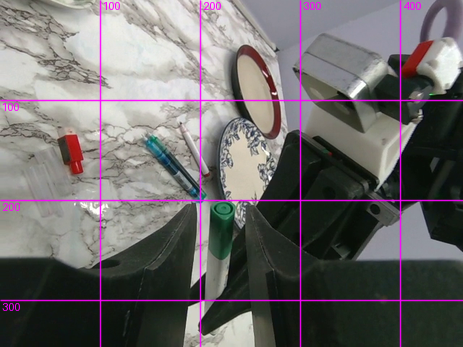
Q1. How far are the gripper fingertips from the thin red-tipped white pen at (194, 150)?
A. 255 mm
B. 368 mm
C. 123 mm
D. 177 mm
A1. A.

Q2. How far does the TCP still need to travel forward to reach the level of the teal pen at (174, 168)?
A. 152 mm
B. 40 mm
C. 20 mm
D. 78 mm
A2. A.

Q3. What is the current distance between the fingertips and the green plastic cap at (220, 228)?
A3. 16 mm

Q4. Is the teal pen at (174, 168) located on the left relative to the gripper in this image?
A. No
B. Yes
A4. B.

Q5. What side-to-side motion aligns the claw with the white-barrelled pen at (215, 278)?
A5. left by 3 mm

